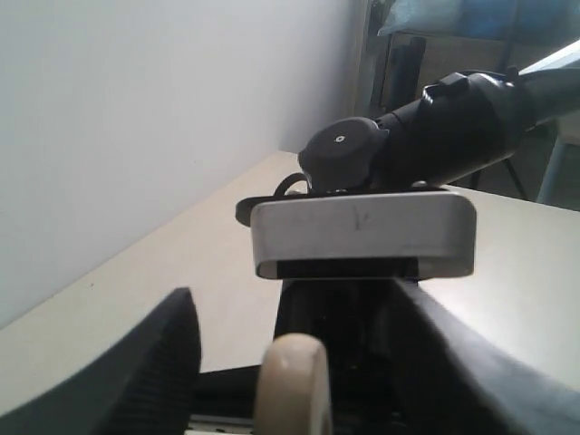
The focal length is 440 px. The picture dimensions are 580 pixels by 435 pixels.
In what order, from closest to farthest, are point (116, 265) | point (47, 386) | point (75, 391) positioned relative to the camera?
1. point (75, 391)
2. point (47, 386)
3. point (116, 265)

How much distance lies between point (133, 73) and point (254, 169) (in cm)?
42.7

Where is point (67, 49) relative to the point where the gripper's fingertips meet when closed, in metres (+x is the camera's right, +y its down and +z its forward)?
(-0.235, -0.188, 0.357)

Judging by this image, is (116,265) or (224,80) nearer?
(116,265)

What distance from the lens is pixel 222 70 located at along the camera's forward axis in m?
0.749

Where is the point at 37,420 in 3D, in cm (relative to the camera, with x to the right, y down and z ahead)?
(-3.5, 3.1, 6.3)

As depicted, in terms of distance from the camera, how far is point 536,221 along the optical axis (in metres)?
0.818

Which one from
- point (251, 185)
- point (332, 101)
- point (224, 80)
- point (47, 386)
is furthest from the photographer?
point (332, 101)

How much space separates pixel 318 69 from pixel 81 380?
43.43 inches

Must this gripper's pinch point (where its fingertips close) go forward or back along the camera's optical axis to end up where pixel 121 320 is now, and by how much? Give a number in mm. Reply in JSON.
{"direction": "forward", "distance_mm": 403}

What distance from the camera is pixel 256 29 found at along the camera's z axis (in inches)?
31.84

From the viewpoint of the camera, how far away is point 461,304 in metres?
0.585

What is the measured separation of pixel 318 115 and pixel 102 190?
737 mm

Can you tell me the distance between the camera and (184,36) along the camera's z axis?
64.4 centimetres

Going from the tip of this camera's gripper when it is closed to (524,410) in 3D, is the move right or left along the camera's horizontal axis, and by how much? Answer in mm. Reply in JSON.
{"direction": "right", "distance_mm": 31}

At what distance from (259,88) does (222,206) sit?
249 millimetres

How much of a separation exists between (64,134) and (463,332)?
512 mm

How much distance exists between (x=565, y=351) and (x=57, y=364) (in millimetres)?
557

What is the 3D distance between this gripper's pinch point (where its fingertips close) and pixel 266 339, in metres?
0.408

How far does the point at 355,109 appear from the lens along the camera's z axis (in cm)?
135.6

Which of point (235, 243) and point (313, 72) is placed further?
point (313, 72)

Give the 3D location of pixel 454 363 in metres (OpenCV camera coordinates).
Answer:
(0.028, 0.028, 0.077)

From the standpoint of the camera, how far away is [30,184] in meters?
0.480

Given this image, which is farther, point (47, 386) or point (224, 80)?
point (224, 80)

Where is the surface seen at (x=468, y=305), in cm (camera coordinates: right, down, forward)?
(23.3, 14.1, 58.4)

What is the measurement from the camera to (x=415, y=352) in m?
0.088

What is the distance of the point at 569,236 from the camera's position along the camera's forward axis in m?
0.775
